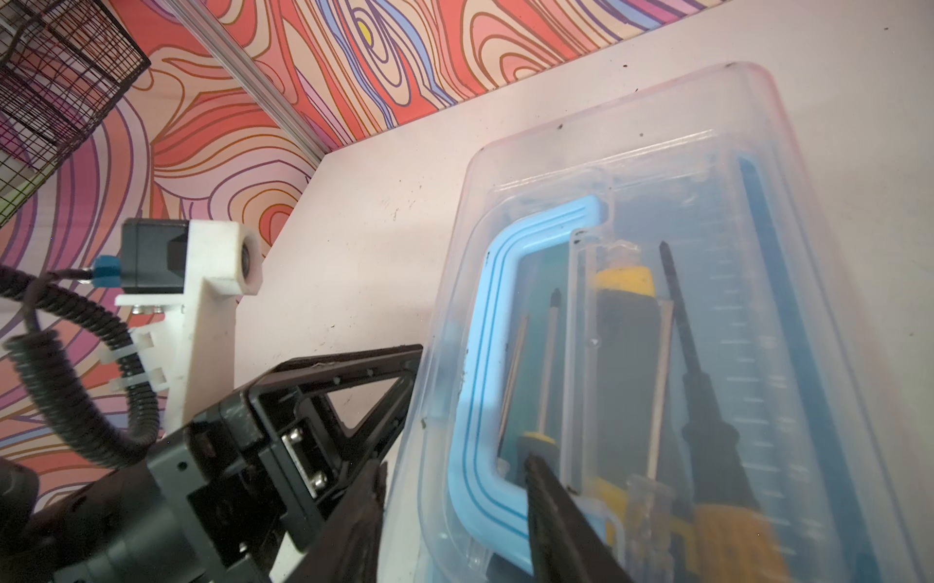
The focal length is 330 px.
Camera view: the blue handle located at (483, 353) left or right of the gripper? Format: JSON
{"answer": "right"}
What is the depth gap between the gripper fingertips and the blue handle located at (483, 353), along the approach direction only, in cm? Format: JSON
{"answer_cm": 5.1}
